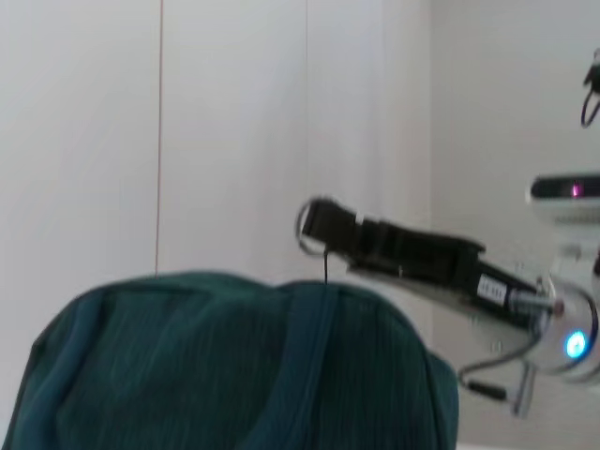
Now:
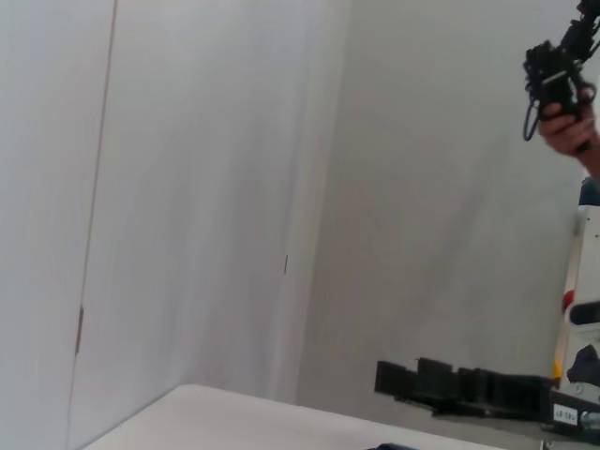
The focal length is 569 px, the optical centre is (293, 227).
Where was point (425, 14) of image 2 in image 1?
[502, 64]
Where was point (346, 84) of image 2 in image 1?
[435, 143]
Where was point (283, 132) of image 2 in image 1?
[359, 187]
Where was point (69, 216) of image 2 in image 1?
[137, 246]
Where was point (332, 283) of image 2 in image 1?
[452, 337]
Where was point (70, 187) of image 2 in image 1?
[135, 224]
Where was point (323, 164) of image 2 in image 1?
[422, 219]
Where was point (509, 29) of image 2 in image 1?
[592, 58]
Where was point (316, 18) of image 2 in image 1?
[382, 86]
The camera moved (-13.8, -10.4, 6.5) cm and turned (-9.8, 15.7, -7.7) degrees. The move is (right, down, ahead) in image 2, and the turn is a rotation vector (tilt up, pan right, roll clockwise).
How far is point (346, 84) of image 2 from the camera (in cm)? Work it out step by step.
Same point in image 1: (435, 143)
Lens distortion: small
With the camera's turn undone = (435, 143) rotated by (9.8, -15.7, 7.7) degrees = (295, 54)
Parallax in x = 295 − 346 = -51 px
Pixels from centre = 295 − 293 = 2 px
Depth = (focal length × move right − pixels from centre × move ahead) / parallax = (569 × (-13.8) − 2 × 6.5) / (-51) = (-7852.2 − 13) / (-51) = -7865.2 / (-51) = 154.2 cm
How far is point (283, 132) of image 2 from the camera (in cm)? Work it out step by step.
Same point in image 1: (359, 187)
Lens distortion: small
With the camera's turn undone = (359, 187) rotated by (9.8, -15.7, 7.7) degrees = (214, 85)
Parallax in x = 214 − 283 = -69 px
Pixels from centre = 214 − 293 = -79 px
Depth = (focal length × move right − pixels from centre × move ahead) / parallax = (569 × (-13.8) − (-79) × 6.5) / (-69) = (-7852.2 − (-513.5)) / (-69) = -7338.7 / (-69) = 106.4 cm
